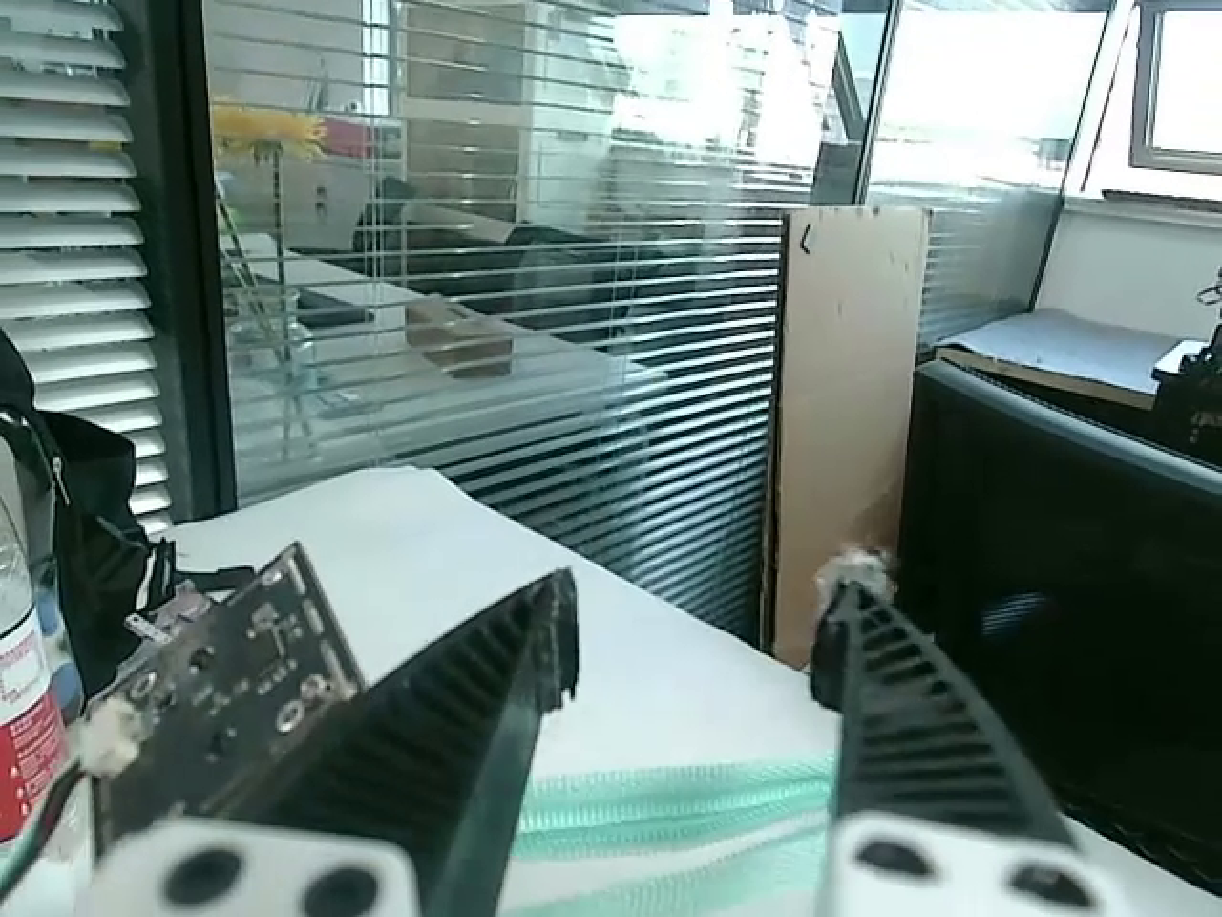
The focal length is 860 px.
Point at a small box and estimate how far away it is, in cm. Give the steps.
Pixel: (464, 342)
Edges: (443, 370), (470, 310)
Span in pixels = √((470 - 443)² + (370 - 310)²) = 66 px
True span ≈ 6.3 cm
Distance from the camera = focal length · true span / span in pixels = 860 · 6.3 / 66 = 82.1 cm
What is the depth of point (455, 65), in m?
0.73
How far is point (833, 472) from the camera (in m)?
1.20
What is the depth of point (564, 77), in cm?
81.5
